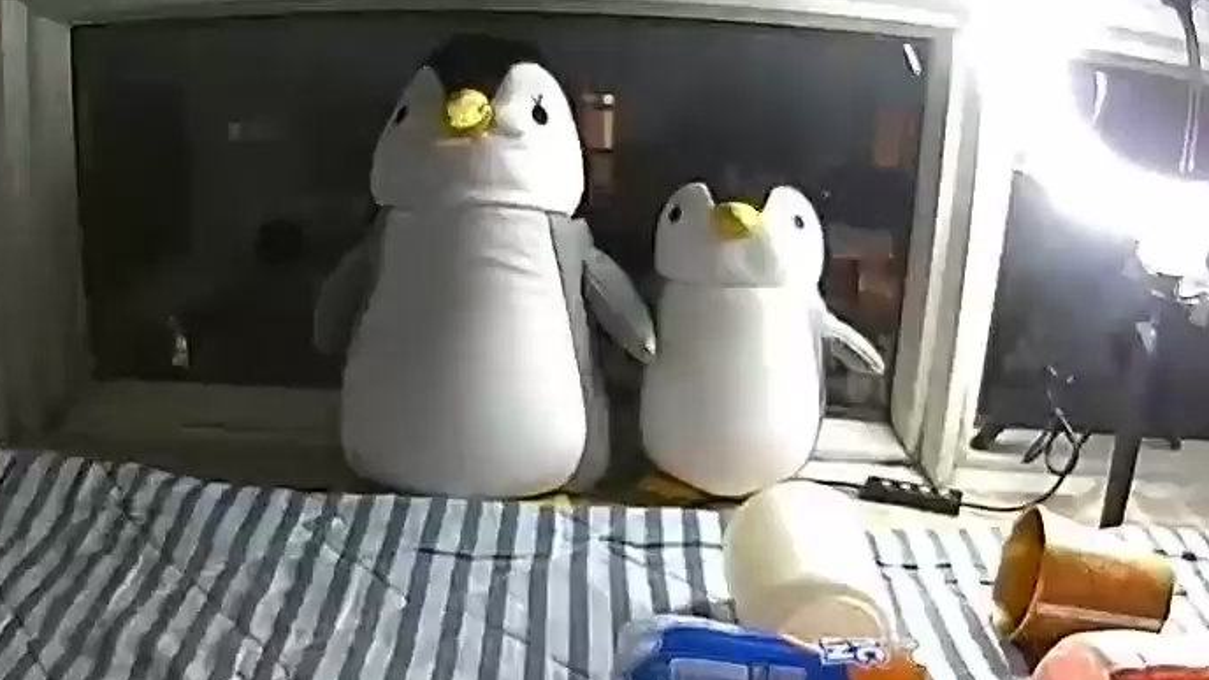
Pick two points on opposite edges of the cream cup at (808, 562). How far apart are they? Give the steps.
True span ≈ 7.5 cm
Edges: (724, 562), (875, 562)
Span in pixels = 875 − 724 = 151 px
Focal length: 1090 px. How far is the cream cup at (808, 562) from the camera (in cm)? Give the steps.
Distance from the camera = focal length × true span ÷ span in pixels = 1090 × 7.5 ÷ 151 = 54.1 cm
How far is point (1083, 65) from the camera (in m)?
0.683
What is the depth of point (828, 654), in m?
0.431
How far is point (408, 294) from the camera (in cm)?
66.2
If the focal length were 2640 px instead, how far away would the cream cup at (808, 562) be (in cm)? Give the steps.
Distance from the camera = focal length × true span ÷ span in pixels = 2640 × 7.5 ÷ 151 = 131.1 cm
